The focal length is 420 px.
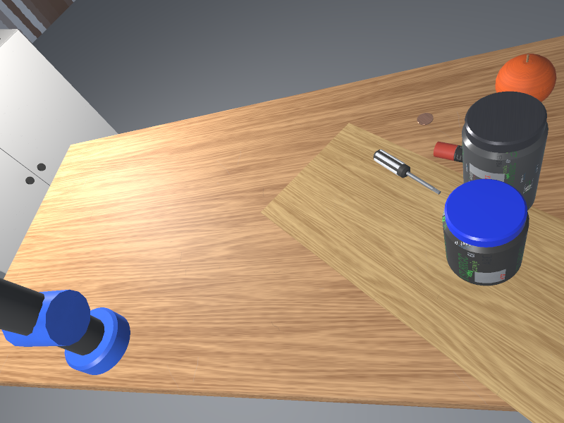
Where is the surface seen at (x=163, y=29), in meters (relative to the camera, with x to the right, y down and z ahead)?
(-0.705, -1.077, 2.484)

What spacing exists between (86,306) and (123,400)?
85.6 cm

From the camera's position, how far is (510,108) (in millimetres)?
404

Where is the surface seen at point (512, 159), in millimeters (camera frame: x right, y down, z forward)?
(219, -49, 396)

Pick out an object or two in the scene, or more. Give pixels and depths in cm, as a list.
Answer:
- coin [425,118]: 61.0 cm
- jar [505,141]: 38.6 cm
- screwdriver [399,168]: 55.9 cm

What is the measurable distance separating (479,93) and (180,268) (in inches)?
19.91

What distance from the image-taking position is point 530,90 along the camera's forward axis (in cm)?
51.9

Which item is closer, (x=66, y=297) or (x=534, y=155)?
(x=534, y=155)

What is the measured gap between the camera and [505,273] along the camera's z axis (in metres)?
0.428

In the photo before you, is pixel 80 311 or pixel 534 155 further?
pixel 80 311

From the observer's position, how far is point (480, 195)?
1.325 ft

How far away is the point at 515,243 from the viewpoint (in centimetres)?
38.6

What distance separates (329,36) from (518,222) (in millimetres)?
1670

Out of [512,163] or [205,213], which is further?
[205,213]

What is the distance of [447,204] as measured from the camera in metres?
0.411

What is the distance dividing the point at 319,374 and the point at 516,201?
0.271 m

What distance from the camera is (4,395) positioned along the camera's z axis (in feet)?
4.599

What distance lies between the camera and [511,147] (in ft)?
1.271
